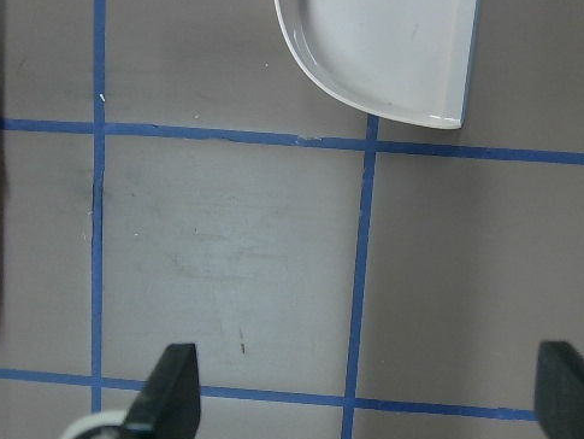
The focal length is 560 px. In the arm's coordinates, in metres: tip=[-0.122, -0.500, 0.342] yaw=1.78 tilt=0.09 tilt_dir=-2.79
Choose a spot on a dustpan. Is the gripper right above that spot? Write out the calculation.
Dustpan: pixel (377, 13)
Where the gripper would land: (353, 221)
Offset right in the image: about 0.021 m
Offset up in the image: about 0.175 m
Image right, in the arm's axes = (cos(yaw), sin(yaw)) = (cos(1.78), sin(1.78)) = (-0.208, 0.978)
Image up, in the arm's axes = (-sin(yaw), cos(yaw)) = (-0.978, -0.208)
Move = offset right * image right + offset up * image up = 0.021 * (-0.208, 0.978) + 0.175 * (-0.978, -0.208) = (-0.176, -0.016) m
New position = tip + move = (-0.122, -0.500) + (-0.176, -0.016) = (-0.298, -0.516) m
Distance to move = sqrt((-0.176)^2 + (-0.016)^2) = 0.177 m
Lined up (within 0.02 m)? 0.177 >= 0.02, so no
